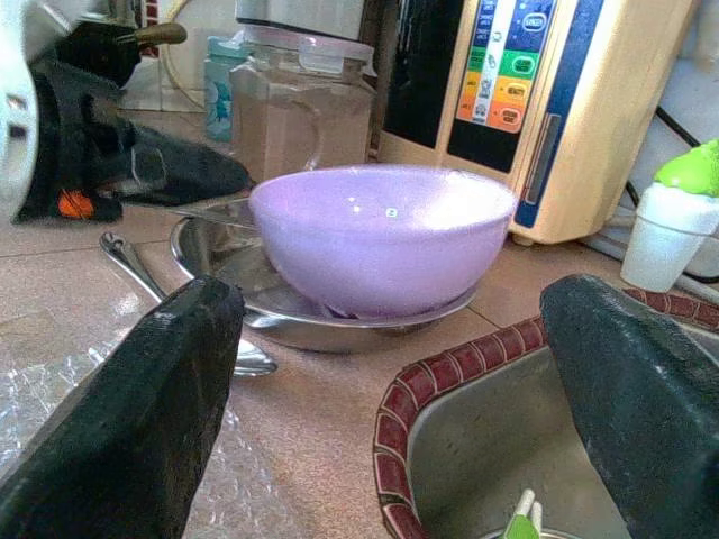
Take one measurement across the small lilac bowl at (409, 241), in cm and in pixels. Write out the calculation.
Physical span ≈ 11.8 cm
Edges: (263, 241), (502, 241)
Span in pixels = 502 - 263 = 239 px
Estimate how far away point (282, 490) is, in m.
0.15
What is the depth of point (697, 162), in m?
0.33
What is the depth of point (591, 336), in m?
0.08
